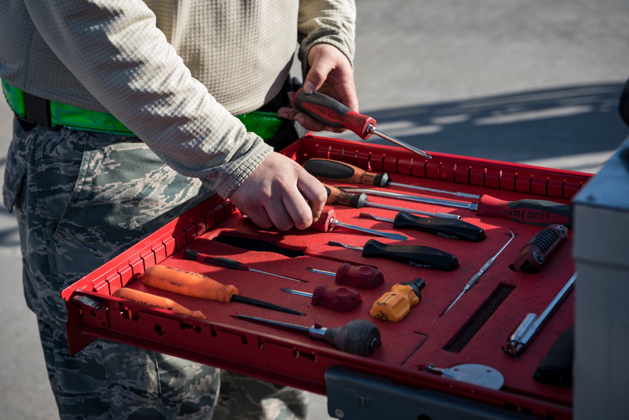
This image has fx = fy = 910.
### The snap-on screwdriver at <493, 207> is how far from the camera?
104.0cm.

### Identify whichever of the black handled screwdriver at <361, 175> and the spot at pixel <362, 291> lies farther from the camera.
The black handled screwdriver at <361, 175>.

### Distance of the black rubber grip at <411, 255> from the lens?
97.2cm.

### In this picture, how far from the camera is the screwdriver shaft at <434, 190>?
112.2cm.

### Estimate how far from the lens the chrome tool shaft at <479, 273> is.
94.4cm.

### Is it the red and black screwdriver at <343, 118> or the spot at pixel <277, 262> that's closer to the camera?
The spot at pixel <277, 262>.

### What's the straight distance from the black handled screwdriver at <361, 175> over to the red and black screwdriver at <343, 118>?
7.9cm.

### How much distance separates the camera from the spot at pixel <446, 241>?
100.9cm.

